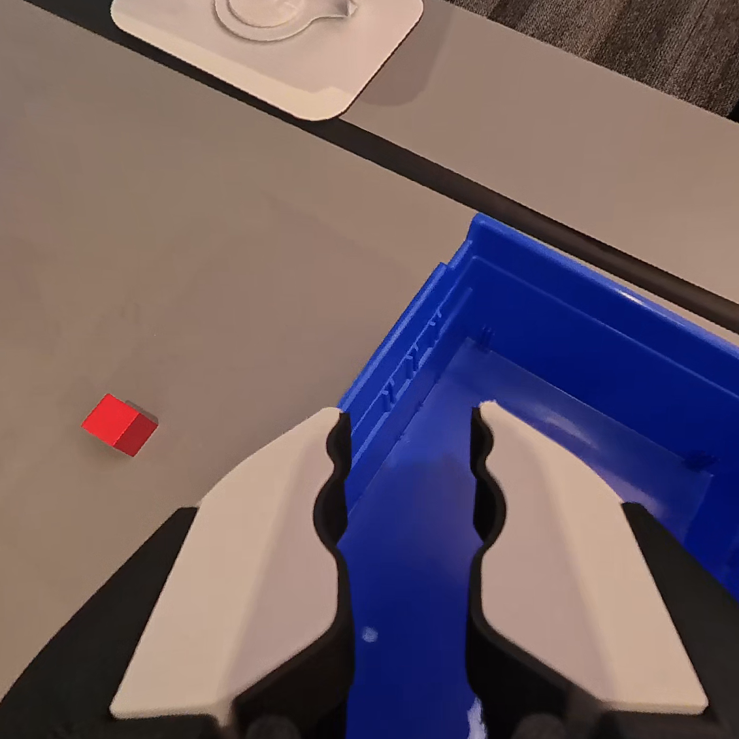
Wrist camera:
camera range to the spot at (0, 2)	519 mm.
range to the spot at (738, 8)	1516 mm.
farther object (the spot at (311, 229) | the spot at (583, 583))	The spot at (311, 229).
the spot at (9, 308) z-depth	396 mm.
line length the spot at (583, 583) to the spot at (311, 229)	367 mm.
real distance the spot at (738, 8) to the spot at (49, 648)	2066 mm.
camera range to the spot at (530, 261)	275 mm.
